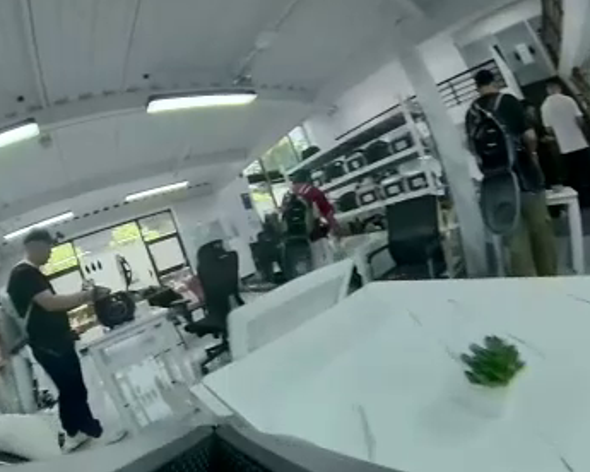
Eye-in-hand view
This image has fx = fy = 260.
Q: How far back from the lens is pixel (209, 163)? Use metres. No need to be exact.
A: 4.7
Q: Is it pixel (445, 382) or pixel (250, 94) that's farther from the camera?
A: pixel (250, 94)
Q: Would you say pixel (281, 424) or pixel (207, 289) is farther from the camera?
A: pixel (207, 289)
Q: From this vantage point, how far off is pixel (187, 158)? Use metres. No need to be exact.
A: 4.5
